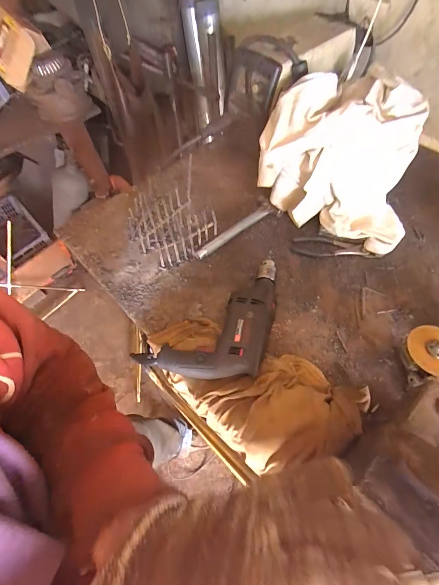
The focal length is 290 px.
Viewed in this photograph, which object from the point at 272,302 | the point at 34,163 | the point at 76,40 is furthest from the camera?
the point at 34,163

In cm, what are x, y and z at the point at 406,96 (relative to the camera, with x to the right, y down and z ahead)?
(36.6, -38.5, 56.7)

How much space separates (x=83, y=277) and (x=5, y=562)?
1.49 metres

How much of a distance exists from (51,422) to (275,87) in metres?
0.69

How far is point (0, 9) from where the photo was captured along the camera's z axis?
0.93m

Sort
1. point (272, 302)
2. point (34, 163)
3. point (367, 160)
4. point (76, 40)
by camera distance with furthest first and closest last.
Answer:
point (34, 163), point (76, 40), point (367, 160), point (272, 302)

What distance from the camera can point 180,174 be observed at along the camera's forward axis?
2.485ft

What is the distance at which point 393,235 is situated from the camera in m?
0.59

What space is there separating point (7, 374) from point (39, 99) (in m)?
1.12

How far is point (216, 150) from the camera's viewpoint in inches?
29.94

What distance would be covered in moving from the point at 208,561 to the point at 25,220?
163.6cm

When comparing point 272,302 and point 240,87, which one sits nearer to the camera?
point 272,302

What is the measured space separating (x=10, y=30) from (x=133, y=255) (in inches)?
35.02

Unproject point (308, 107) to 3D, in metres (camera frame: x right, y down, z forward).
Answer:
(0.171, -0.355, 0.553)

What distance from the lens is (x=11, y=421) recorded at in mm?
241

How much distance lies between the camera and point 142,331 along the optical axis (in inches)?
21.47

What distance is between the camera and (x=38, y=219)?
54.56 inches

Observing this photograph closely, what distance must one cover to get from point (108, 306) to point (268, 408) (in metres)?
1.15

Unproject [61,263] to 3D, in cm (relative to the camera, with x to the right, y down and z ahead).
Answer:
(-74.0, -13.7, 135.5)

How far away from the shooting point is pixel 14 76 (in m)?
0.95

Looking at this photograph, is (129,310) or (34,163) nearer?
(129,310)

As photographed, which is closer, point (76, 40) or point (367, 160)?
point (367, 160)

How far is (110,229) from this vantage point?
2.183ft
